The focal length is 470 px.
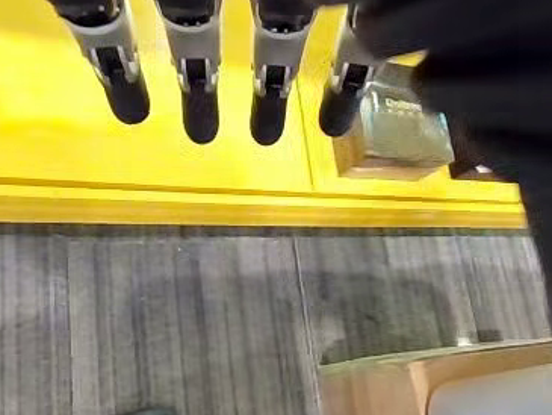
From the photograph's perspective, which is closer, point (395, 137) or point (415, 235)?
point (395, 137)

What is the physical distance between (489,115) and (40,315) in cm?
52.1

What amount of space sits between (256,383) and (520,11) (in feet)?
1.793

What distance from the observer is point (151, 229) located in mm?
578

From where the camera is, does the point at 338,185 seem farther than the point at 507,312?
No

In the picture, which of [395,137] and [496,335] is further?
[496,335]

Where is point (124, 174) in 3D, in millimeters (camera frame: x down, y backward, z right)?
(-26, -378, -123)

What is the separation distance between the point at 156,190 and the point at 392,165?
0.224 m

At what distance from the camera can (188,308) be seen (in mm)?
561

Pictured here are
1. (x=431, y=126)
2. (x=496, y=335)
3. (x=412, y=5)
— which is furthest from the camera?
(x=496, y=335)

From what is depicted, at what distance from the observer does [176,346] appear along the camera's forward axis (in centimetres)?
53.8

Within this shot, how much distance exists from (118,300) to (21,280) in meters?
0.108

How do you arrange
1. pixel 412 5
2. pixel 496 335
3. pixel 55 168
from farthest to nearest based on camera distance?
pixel 496 335, pixel 55 168, pixel 412 5

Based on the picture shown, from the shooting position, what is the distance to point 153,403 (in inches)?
19.93

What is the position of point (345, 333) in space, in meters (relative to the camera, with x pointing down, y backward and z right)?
(0.171, -0.624, 0.093)

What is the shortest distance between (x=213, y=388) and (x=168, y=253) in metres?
0.174

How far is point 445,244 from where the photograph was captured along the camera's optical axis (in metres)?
0.747

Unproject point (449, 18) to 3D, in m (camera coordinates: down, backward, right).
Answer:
(-0.028, -0.076, 0.026)

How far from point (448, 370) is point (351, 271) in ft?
0.772

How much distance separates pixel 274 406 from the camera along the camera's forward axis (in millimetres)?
554

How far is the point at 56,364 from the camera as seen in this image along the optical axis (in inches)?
18.98

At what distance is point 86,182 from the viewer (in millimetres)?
364

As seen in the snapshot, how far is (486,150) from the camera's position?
100 millimetres
